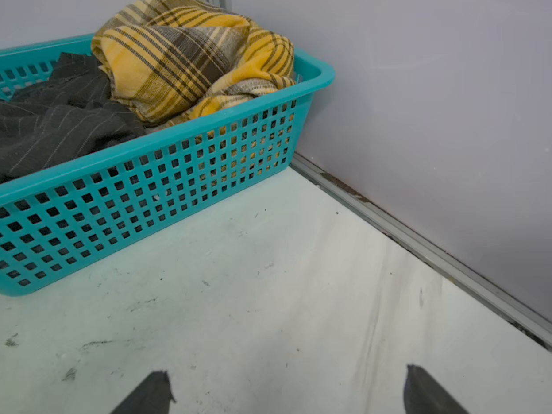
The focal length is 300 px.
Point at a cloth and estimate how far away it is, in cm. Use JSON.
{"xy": [187, 58], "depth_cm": 28.4}
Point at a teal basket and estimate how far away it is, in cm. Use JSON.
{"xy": [15, 235], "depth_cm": 19.2}
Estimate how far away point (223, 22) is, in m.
0.315
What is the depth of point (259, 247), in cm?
27.5
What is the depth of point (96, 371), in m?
0.200
